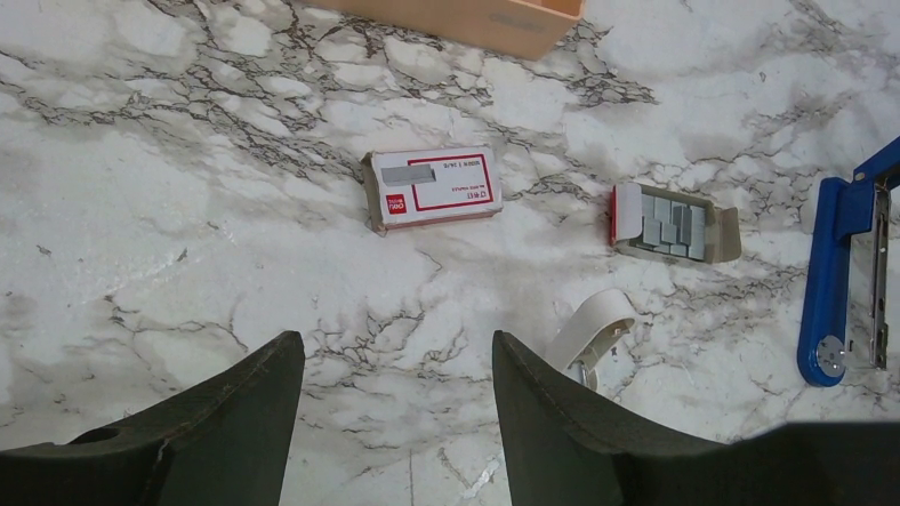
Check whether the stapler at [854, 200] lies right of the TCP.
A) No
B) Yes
B) Yes
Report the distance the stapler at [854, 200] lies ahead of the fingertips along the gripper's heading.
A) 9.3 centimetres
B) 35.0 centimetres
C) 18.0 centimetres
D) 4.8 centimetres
C) 18.0 centimetres
